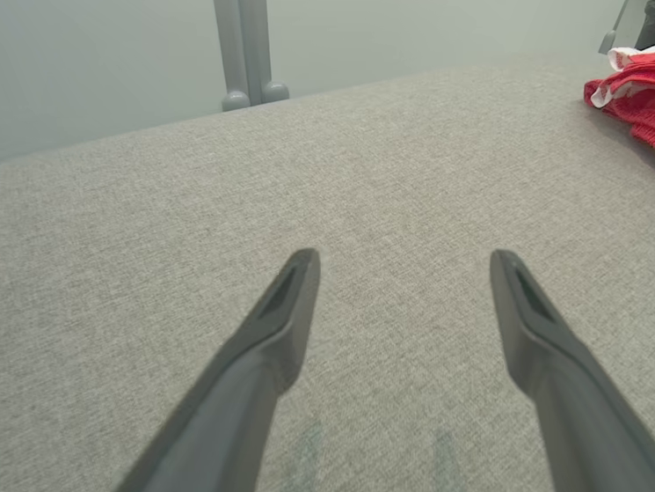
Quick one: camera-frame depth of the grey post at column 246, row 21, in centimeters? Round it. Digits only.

59

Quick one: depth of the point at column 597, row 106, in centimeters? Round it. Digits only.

34

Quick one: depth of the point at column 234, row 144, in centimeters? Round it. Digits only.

30

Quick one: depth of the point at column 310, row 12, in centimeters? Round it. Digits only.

63

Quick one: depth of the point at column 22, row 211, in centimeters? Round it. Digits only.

25

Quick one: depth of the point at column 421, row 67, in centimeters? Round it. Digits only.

79

